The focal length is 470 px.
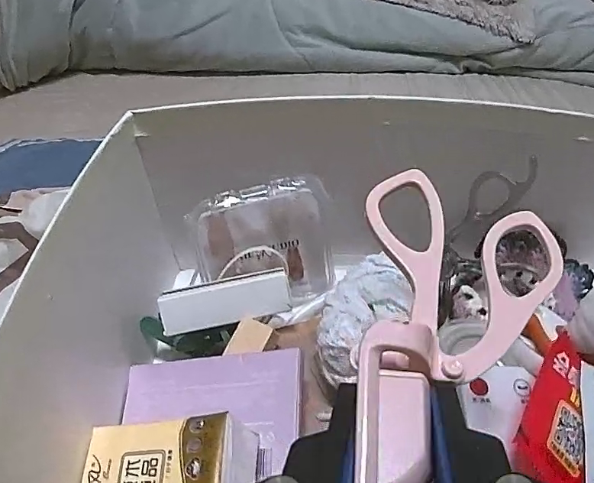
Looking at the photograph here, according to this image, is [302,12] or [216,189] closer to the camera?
[216,189]

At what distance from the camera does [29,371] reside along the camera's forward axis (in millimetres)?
142

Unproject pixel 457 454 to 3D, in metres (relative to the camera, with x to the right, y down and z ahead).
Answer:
(0.031, 0.042, 0.082)

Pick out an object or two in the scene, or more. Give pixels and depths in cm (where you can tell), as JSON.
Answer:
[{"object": "yellow tissue pack", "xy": [153, 482], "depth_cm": 14.6}, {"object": "purple box", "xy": [214, 406]}, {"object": "white box", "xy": [38, 306], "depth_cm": 15.3}]

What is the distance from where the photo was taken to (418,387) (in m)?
0.100

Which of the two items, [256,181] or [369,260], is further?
[256,181]

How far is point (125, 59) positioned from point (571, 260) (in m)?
0.536

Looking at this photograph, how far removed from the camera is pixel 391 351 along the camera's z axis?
0.111m

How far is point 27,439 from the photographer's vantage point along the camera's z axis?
5.28 inches

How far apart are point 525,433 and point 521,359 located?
0.036m

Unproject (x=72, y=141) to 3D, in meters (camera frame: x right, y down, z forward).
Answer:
(-0.220, -0.097, 0.411)

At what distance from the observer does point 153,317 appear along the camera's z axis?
23.7 centimetres

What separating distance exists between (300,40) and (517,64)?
0.274 meters

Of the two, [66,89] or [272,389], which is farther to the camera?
[66,89]

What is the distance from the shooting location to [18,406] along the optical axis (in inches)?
5.25

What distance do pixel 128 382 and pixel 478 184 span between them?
0.202 meters

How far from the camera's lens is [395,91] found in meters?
0.491

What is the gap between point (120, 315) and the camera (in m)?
0.215
